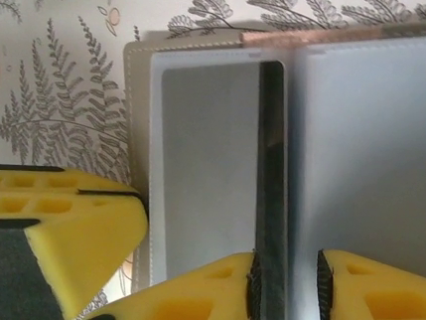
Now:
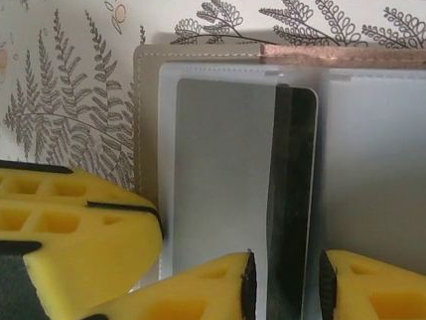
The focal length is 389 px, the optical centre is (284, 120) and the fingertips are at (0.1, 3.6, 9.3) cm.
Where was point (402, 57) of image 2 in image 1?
[373, 29]
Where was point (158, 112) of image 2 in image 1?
[150, 104]
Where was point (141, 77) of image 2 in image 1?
[131, 71]
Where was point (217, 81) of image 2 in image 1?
[201, 68]
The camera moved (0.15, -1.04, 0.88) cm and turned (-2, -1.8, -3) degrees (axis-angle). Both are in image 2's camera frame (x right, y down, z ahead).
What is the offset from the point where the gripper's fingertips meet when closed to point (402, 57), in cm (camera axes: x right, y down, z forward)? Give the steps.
In image 1: (373, 29)
Lens distortion: small
With the camera's turn undone = (373, 29) rotated by (2, 1.8, 3) degrees = (392, 19)
Parallax in y = 19 − 57 = -38 px
Pixels from centre = 19 − 120 = -101 px
Depth = (focal length × move down − pixels from centre × move ahead) ÷ parallax = (389 × (-1.04) − (-101) × 0.88) ÷ (-38) = (-404.56 − (-88.88)) ÷ (-38) = -315.68 ÷ (-38) = 8.3 cm
Right of the camera = (x − centre x) × depth ÷ focal length = (402 − 284) × 8.3 ÷ 389 = 2.5 cm
Down from the camera = (y − centre y) × depth ÷ focal length = (57 − 120) × 8.3 ÷ 389 = -1.3 cm
From the fingertips = (right, down, depth) − fingertips = (2.5, -1.3, 8.3) − (0.1, 3.6, 9.3) = (2.4, -4.9, -1.0) cm
Between the fingers? no
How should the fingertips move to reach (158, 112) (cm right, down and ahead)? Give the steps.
In image 1: (150, 104)
Lens distortion: small
With the camera's turn undone = (150, 104) rotated by (2, 1.8, 3) degrees = (165, 84)
Parallax in y = 84 − 112 = -28 px
Pixels from centre = 84 − 120 = -36 px
Depth = (focal length × move down − pixels from centre × move ahead) ÷ parallax = (389 × (-1.04) − (-36) × 0.88) ÷ (-28) = (-404.56 − (-31.68)) ÷ (-28) = -372.88 ÷ (-28) = 13.3 cm
Right of the camera = (x − centre x) × depth ÷ focal length = (158 − 284) × 13.3 ÷ 389 = -4.3 cm
Down from the camera = (y − centre y) × depth ÷ focal length = (112 − 120) × 13.3 ÷ 389 = -0.3 cm
From the fingertips = (right, down, depth) − fingertips = (-4.3, -0.3, 13.3) − (0.1, 3.6, 9.3) = (-4.4, -3.9, 4.0) cm
Between the fingers? no
